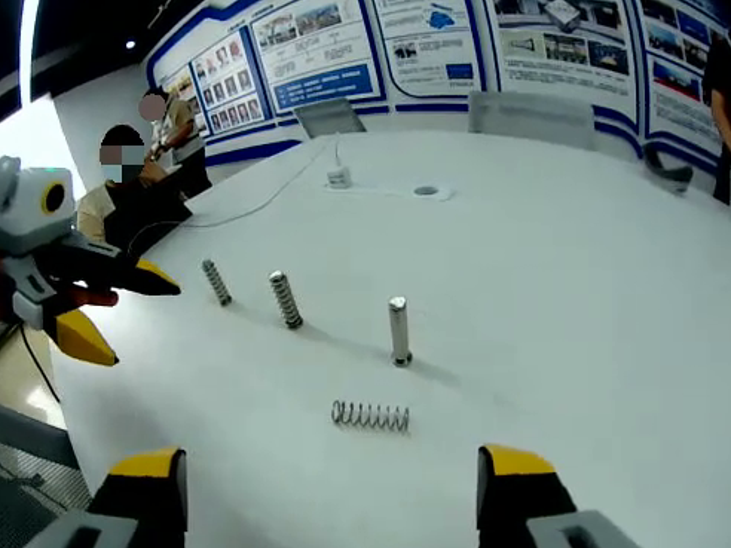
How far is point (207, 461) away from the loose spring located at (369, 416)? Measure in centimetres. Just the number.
12.4
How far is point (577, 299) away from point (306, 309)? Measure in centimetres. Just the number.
27.2
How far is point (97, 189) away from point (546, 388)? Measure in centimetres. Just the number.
142.1
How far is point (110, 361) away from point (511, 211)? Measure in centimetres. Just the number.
48.6
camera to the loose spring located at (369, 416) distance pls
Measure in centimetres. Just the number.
19.4
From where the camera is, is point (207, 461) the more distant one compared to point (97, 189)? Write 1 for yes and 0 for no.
0
